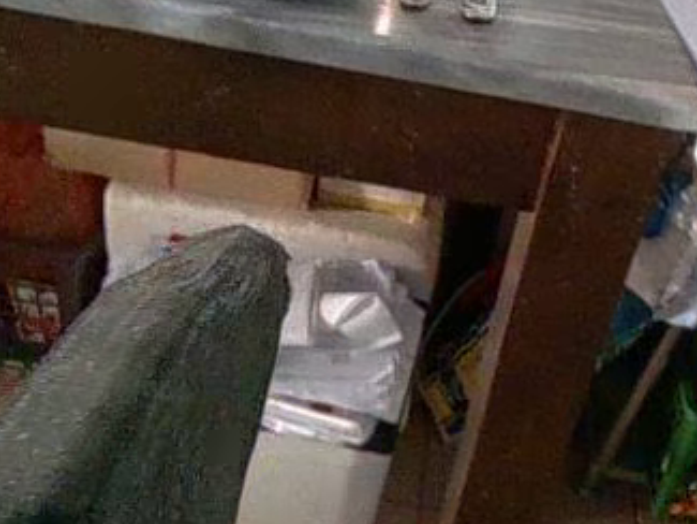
Query: Looking at this photo, what's the depth of the surface at (221,183)?
Result: From the lens, the surface at (221,183) is about 102.2 centimetres away.
Query: Distance from camera to the surface at (307,248) minus distance to the surface at (657,31): what is it?
Result: Compared with the surface at (657,31), the surface at (307,248) is farther from the lens by 52.4 centimetres.
Query: What's the depth of the surface at (605,202) in this frame?
Result: The surface at (605,202) sits 45.6 centimetres from the camera.
Query: From the camera, how far is the surface at (13,84)?
Result: The depth of the surface at (13,84) is 48.0 centimetres.
Query: Is the surface at (168,198) at a shallower depth than the surface at (554,71)? Return a boolean.
Result: false
